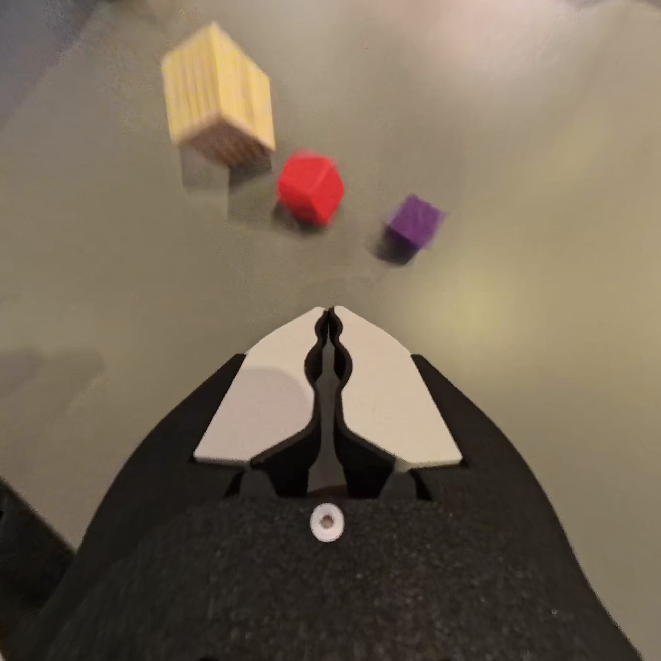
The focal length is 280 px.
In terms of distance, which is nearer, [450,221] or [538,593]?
[538,593]

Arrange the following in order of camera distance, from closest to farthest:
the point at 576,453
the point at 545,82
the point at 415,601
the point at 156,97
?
the point at 415,601, the point at 576,453, the point at 545,82, the point at 156,97

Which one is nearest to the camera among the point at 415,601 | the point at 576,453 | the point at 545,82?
the point at 415,601

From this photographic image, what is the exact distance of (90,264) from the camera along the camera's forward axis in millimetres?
180

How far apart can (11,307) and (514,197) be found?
32.2 centimetres

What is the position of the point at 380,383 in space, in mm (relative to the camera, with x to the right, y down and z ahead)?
(15, 16, 83)

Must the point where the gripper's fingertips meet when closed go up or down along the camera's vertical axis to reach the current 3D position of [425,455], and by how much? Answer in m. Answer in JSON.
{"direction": "down", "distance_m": 0.039}

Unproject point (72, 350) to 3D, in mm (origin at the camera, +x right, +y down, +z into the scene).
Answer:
(-162, 12, 174)

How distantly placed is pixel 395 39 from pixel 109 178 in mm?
210

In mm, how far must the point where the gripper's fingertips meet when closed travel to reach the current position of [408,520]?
104

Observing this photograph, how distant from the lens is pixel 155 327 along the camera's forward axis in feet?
0.56

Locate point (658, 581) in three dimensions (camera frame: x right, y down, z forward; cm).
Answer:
(15.5, 11.9, 13.1)

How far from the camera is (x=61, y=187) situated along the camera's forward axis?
189 mm

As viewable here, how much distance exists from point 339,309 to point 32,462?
8.20 inches

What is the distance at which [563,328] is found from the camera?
0.491 ft

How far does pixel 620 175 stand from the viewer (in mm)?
156

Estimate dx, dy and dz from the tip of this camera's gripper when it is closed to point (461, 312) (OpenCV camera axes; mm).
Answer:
(74, 0, 13)

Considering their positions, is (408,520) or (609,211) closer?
(408,520)

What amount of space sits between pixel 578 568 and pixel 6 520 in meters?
0.50

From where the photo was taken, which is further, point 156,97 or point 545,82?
point 156,97

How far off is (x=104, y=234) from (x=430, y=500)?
232 millimetres

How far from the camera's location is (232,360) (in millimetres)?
92

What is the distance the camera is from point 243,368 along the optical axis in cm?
8.9

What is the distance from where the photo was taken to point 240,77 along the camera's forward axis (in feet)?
0.44

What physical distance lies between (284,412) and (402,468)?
32 mm

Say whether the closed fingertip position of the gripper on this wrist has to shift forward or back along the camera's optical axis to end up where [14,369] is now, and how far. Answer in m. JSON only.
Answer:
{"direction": "forward", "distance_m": 0.032}

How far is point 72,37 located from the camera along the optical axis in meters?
0.20
